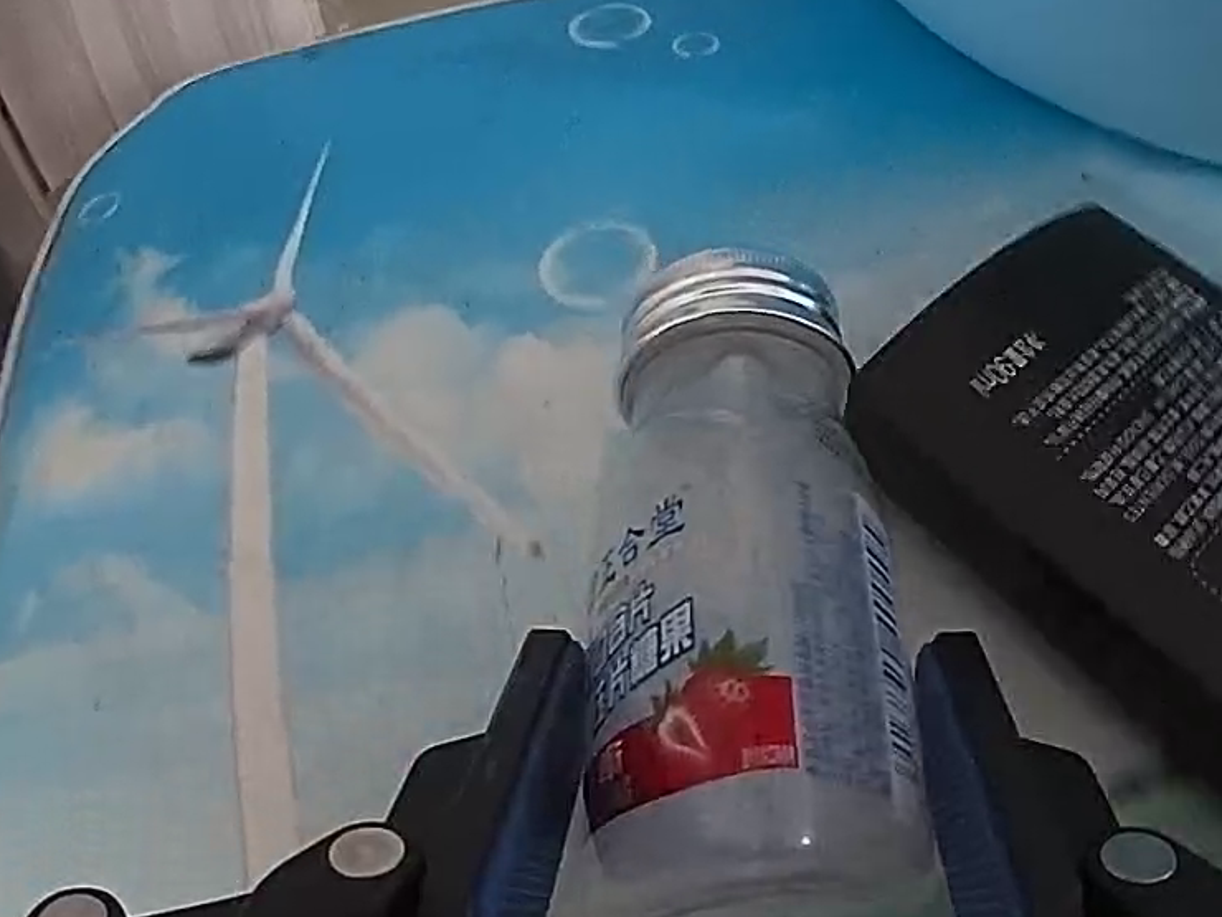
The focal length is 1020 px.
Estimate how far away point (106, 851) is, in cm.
10.8
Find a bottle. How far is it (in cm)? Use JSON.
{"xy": [740, 600], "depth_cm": 10.2}
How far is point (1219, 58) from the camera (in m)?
0.158
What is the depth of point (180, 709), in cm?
12.2
